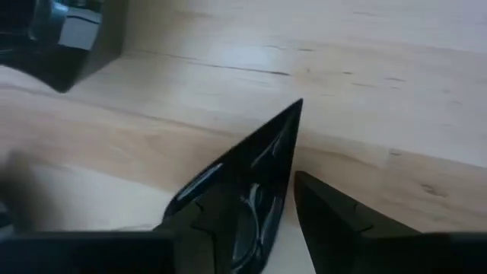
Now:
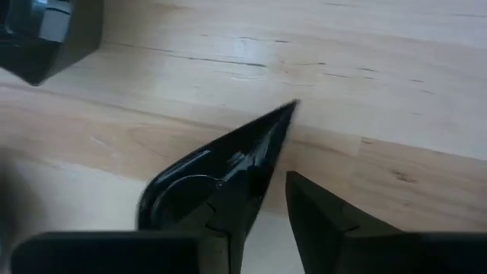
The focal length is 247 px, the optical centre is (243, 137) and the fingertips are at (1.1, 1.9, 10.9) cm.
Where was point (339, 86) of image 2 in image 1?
[365, 95]
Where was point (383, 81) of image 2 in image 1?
[410, 91]
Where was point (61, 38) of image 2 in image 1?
[89, 46]
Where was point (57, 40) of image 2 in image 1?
[83, 48]
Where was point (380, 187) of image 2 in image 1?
[409, 200]
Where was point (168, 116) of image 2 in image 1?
[189, 124]
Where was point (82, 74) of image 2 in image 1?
[103, 81]
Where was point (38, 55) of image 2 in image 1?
[65, 62]
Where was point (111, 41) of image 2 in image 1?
[133, 48]
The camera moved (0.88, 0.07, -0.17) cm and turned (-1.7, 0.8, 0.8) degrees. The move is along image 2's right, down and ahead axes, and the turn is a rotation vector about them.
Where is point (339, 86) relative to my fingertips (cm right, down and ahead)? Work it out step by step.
In image 1: (365, 95)
Lens distortion: small
With the camera's turn undone = (365, 95) rotated by (1.7, -0.8, -0.8) degrees = (361, 86)
Parallax in x = 361 - 339 = 22 px
Pixels from centre = 361 - 243 = 118 px
Depth = (focal length * move right - pixels from centre * move ahead) / parallax = (247 * 0.88 - 118 * (-0.17)) / 22 = (217.36 - (-20.06)) / 22 = 237.42 / 22 = 10.8 cm
Right of the camera = (x - centre x) * depth / focal length = (339 - 243) * 10.8 / 247 = 4.2 cm
Down from the camera = (y - centre y) * depth / focal length = (86 - 137) * 10.8 / 247 = -2.2 cm
Offset = (right, down, depth) - fingertips = (4.2, -2.2, 10.8) - (1.1, 1.9, 10.9) = (3.1, -4.1, -0.1) cm
Between the fingers? no
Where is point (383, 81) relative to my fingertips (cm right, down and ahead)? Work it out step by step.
In image 1: (410, 91)
Lens distortion: small
With the camera's turn undone = (410, 91) rotated by (1.7, -0.8, -0.8) degrees = (405, 82)
Parallax in x = 405 - 383 = 22 px
Pixels from centre = 405 - 243 = 162 px
Depth = (focal length * move right - pixels from centre * move ahead) / parallax = (247 * 0.88 - 162 * (-0.17)) / 22 = (217.36 - (-27.54)) / 22 = 244.9 / 22 = 11.1 cm
Right of the camera = (x - centre x) * depth / focal length = (383 - 243) * 11.1 / 247 = 6.3 cm
Down from the camera = (y - centre y) * depth / focal length = (81 - 137) * 11.1 / 247 = -2.5 cm
Offset = (right, down, depth) - fingertips = (6.3, -2.5, 11.1) - (1.1, 1.9, 10.9) = (5.2, -4.4, 0.2) cm
Between the fingers? no
